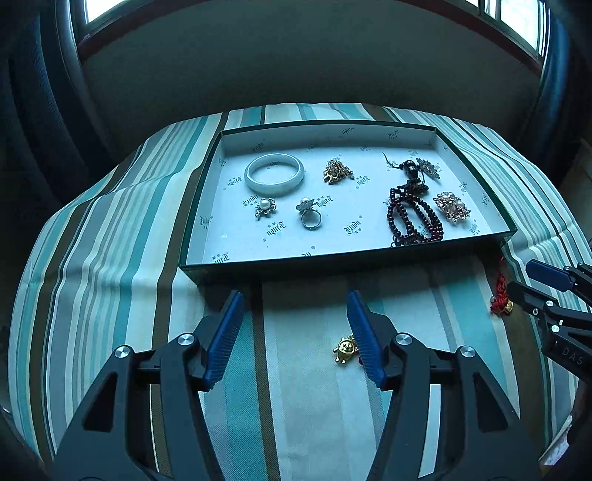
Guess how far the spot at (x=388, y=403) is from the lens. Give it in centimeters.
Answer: 11.9 cm.
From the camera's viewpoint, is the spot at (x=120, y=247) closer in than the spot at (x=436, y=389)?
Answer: No.
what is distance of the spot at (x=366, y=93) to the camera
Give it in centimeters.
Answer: 61.5 cm.
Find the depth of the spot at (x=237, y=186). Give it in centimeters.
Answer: 25.0 cm.
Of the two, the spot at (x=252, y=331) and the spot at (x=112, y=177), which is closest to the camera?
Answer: The spot at (x=252, y=331).
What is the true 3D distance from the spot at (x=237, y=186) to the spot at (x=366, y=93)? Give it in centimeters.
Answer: 63.4 cm.
